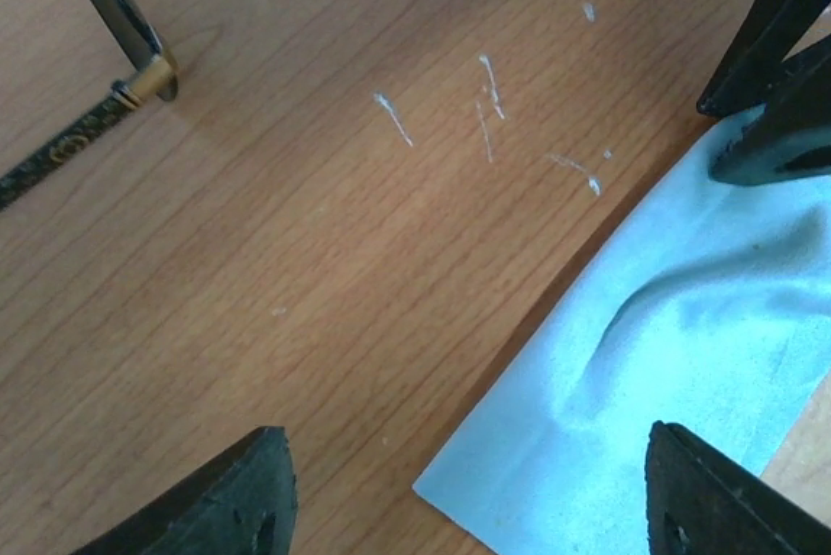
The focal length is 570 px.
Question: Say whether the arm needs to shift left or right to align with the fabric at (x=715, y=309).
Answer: right

